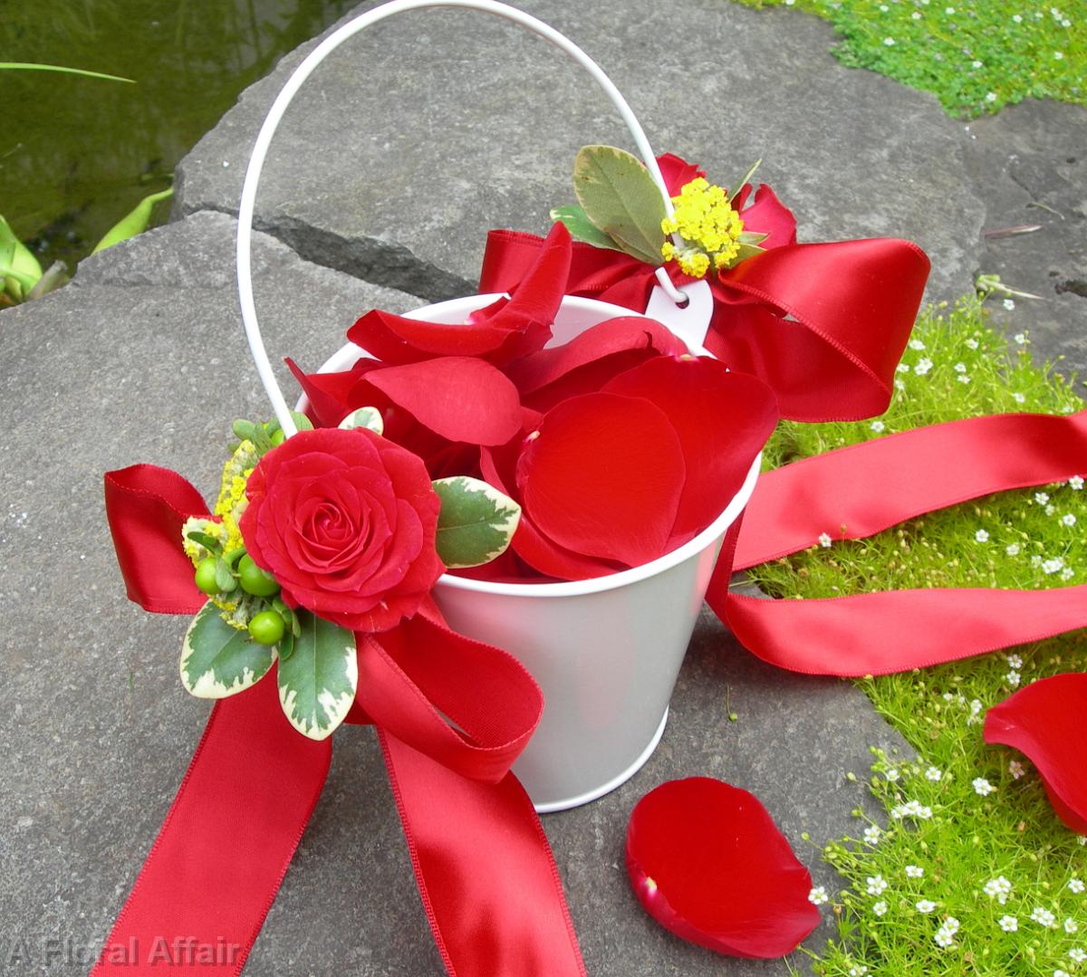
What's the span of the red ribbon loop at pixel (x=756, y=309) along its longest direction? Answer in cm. 12.0 cm
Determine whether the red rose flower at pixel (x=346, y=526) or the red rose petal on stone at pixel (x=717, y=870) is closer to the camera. the red rose flower
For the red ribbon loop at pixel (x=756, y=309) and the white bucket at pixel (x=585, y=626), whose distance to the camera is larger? the red ribbon loop
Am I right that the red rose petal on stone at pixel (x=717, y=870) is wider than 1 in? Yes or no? yes
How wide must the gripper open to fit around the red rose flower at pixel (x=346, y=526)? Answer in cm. 4.7 cm
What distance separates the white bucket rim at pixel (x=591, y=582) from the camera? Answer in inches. 15.4 in
